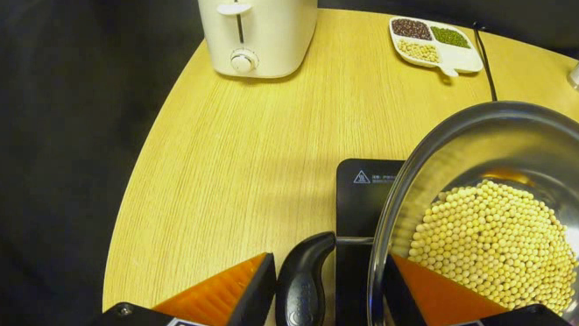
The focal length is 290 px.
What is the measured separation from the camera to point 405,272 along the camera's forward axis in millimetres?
116

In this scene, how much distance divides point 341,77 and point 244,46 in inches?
5.15

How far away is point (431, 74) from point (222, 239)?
355 millimetres

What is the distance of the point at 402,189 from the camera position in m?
0.13

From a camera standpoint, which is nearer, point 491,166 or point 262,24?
point 491,166

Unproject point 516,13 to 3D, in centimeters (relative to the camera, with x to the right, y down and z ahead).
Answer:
(45.5, -34.7, 35.3)

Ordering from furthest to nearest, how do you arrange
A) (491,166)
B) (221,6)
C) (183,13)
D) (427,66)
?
(183,13)
(427,66)
(221,6)
(491,166)

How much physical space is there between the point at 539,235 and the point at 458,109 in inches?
8.44

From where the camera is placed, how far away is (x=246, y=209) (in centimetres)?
24.4

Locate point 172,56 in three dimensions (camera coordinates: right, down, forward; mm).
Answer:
(-213, -204, 430)

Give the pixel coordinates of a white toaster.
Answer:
[257, 10]

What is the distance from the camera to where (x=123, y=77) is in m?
0.35

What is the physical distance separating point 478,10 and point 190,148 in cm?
58.5

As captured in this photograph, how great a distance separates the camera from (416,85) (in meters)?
0.33

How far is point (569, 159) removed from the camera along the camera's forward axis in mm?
139

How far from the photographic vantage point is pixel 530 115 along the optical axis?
0.446 feet

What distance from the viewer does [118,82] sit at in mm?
346

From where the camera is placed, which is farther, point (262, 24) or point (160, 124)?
point (160, 124)

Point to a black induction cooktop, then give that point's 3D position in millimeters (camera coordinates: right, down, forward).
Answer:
[356, 235], at (45, 58, 186)
